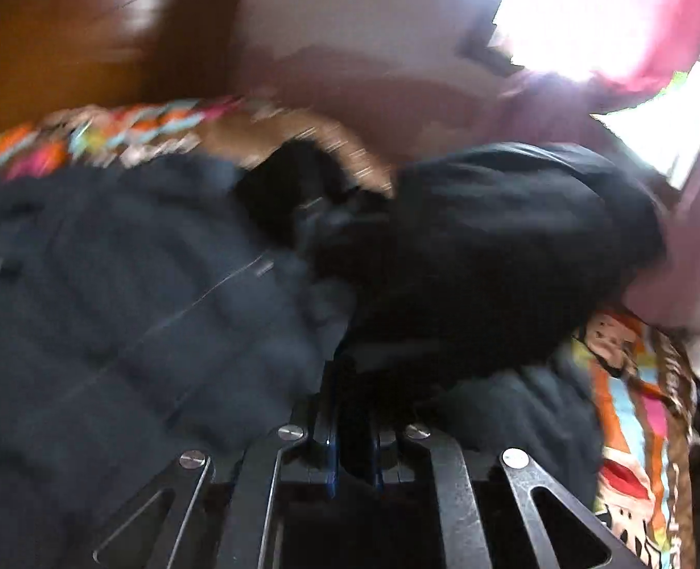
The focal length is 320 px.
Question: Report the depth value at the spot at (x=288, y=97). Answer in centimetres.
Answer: approx. 102.2 cm

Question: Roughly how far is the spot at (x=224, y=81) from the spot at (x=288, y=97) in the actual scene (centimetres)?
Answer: approx. 32.2 cm

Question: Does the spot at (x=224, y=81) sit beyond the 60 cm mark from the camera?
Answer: yes

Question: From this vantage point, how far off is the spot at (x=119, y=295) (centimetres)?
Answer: approx. 20.4 cm

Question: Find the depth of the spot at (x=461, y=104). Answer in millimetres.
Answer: approx. 821 mm

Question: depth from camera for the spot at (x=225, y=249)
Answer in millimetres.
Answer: approx. 291 mm

